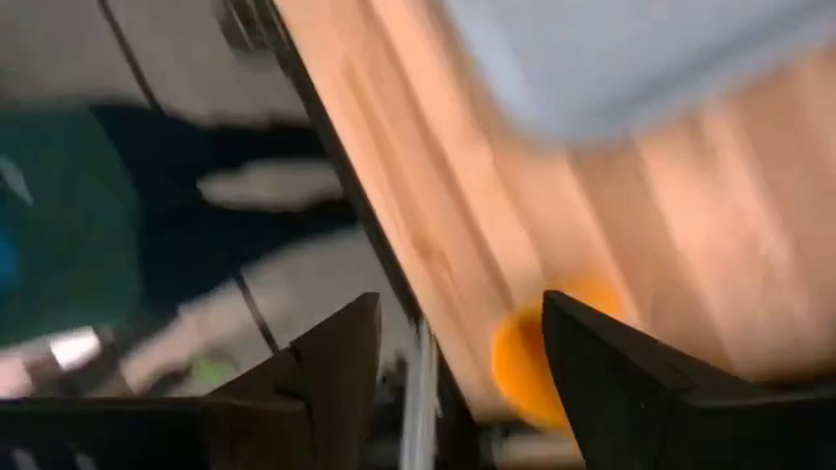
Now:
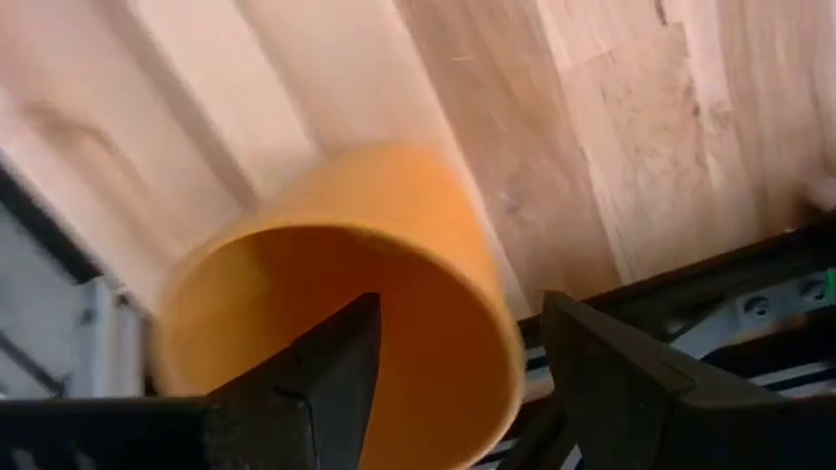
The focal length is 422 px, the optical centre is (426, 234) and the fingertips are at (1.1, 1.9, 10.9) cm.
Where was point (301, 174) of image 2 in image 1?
[535, 288]
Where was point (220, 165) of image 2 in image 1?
[495, 276]
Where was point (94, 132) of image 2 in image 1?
[440, 253]
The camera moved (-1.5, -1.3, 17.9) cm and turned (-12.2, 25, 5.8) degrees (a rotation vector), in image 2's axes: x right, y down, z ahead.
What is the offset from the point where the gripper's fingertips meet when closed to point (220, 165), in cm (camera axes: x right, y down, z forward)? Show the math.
In image 1: (495, 276)
Lens distortion: small
Without the rotation = (495, 276) rotated by (12.2, -25, -5.8) degrees = (306, 187)
Shift in x = 306 - 220 = 86 px
Pixels from centre = 306 - 426 = -120 px
Depth = (focal length * move right - pixels from centre * move ahead) / shift = (422 * (-1.5) - (-120) * 17.9) / 86 = (-633 - (-2148)) / 86 = 1515 / 86 = 17.6 cm
Right of the camera = (x - centre x) * depth / focal length = (220 - 426) * 17.6 / 422 = -8.6 cm
Down from the camera = (y - centre y) * depth / focal length = (165 - 234) * 17.6 / 422 = -2.9 cm
From the fingertips = (right, down, depth) - fingertips = (-8.6, -2.9, 17.6) - (1.1, 1.9, 10.9) = (-9.7, -4.8, 6.7) cm
Between the fingers? no
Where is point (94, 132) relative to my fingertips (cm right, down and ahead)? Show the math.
In image 1: (440, 253)
Lens distortion: small
Without the rotation = (440, 253) rotated by (12.2, -25, -5.8) degrees = (242, 167)
Shift in x = 242 - 94 = 148 px
Pixels from centre = 242 - 426 = -184 px
Depth = (focal length * move right - pixels from centre * move ahead) / shift = (422 * (-1.5) - (-184) * 17.9) / 148 = (-633 - (-3293.6)) / 148 = 2660.6 / 148 = 18.0 cm
Right of the camera ~ -14.4 cm
Down from the camera ~ -4.4 cm
From the fingertips = (right, down, depth) - fingertips = (-14.4, -4.4, 18.0) - (1.1, 1.9, 10.9) = (-15.5, -6.3, 7.1) cm
Between the fingers? no
